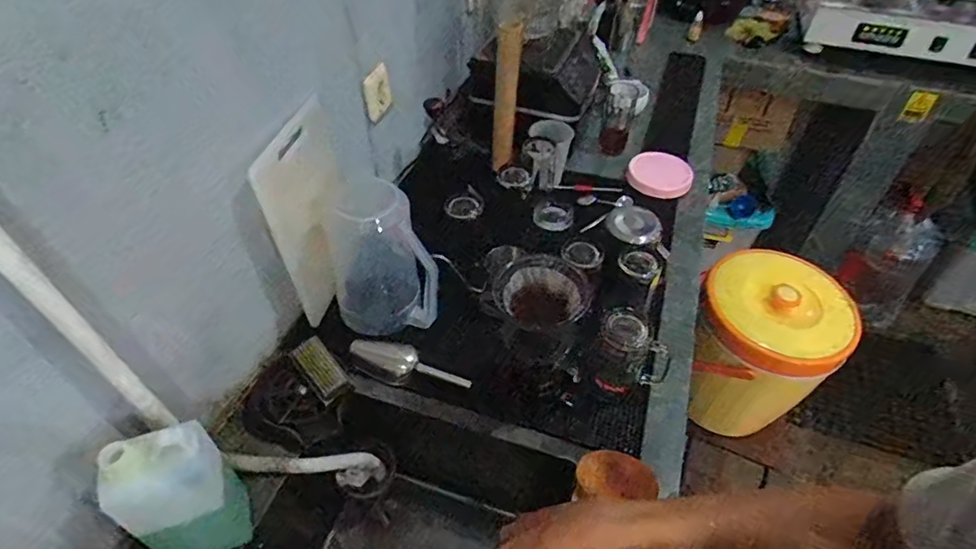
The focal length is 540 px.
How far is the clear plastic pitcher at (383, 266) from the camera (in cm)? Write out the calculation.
Endpoints: (370, 176), (388, 335)
True size: about 23.5 cm
Size in the image = sqrt((388 - 370)^2 + (335 - 176)^2) = 160 px
Depth = focal length * true size / size in the image = 540 * 23.5 / 160 = 79.3 cm
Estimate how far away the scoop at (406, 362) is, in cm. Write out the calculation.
Endpoints: (355, 367), (469, 380)
True size: about 16.6 cm
Size in the image = sqrt((469 - 355)^2 + (380 - 367)^2) = 115 px
Depth = focal length * true size / size in the image = 540 * 16.6 / 115 = 77.9 cm
